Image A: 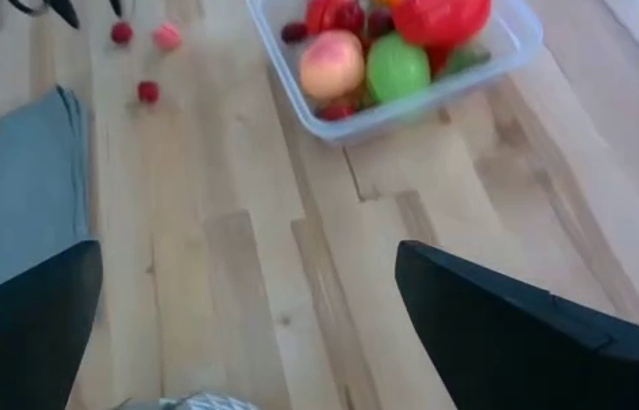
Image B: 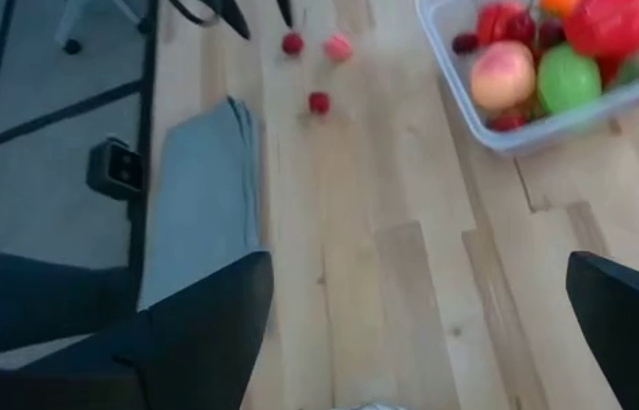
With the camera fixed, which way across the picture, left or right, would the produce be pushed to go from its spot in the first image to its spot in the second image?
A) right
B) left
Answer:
A) right
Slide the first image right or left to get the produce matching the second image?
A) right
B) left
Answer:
A) right
